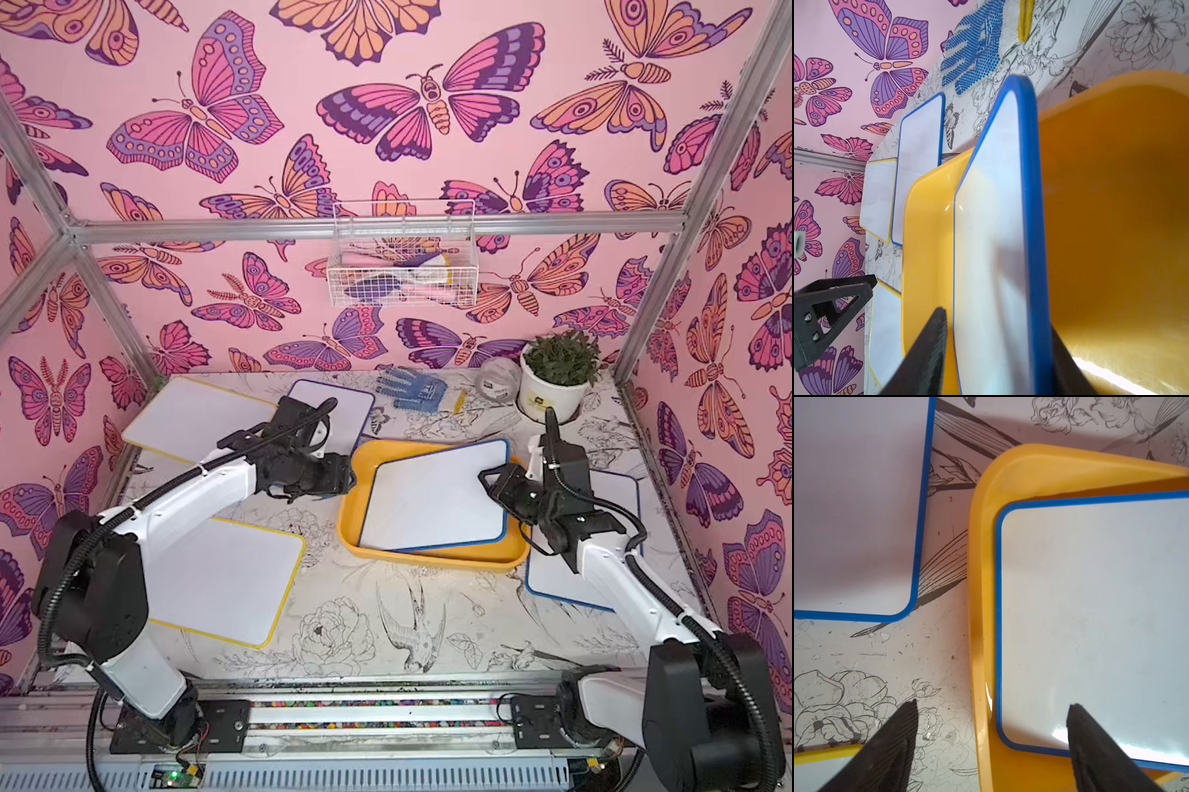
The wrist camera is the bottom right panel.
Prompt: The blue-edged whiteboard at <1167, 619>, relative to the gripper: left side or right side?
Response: right

